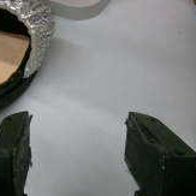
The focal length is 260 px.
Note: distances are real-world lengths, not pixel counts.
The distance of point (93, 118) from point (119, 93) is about 0.027 m.
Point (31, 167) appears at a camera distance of 0.134 m.
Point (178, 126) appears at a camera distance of 0.161 m.
